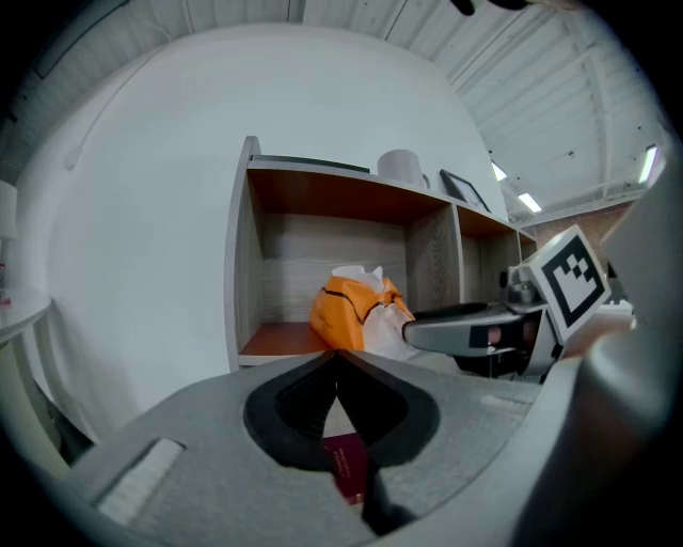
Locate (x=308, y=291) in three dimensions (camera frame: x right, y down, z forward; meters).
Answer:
(-0.059, 0.035, 0.290)

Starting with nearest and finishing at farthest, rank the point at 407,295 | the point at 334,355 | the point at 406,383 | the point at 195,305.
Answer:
the point at 406,383 → the point at 334,355 → the point at 195,305 → the point at 407,295

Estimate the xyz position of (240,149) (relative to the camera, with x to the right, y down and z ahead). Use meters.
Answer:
(-0.220, -0.269, 0.267)

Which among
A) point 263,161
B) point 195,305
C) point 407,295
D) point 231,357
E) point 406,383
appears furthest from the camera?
point 407,295

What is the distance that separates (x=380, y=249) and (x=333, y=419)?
0.390 m

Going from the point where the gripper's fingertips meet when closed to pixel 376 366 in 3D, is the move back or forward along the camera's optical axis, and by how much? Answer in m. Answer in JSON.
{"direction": "back", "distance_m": 0.029}

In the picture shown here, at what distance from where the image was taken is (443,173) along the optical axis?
396 millimetres

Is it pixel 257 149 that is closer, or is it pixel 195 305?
pixel 257 149

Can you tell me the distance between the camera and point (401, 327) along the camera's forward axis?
0.145 metres

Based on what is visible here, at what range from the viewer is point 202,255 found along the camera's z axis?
0.794 ft

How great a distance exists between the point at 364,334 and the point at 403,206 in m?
0.221

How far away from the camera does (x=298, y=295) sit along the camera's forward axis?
11.19 inches

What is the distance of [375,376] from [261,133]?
18.54 inches

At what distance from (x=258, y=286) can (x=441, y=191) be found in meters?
0.520

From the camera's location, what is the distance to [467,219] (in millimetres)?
282

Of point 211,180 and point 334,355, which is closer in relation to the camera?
point 334,355

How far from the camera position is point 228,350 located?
13.1cm

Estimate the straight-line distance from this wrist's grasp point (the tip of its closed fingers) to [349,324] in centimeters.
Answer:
3.8

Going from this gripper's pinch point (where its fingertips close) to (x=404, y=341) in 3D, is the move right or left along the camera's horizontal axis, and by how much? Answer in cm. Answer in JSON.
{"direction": "right", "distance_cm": 5.2}

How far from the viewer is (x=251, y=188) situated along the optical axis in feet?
0.572

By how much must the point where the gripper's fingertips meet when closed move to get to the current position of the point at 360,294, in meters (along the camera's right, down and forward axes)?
(0.011, -0.031, 0.048)

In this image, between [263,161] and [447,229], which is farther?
[447,229]

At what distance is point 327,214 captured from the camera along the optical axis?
292 millimetres

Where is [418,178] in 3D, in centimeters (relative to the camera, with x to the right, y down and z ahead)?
(13.2, -15.8, 23.7)

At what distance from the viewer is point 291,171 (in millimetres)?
163

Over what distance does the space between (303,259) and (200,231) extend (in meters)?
0.210

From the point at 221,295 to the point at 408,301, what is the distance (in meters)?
0.374
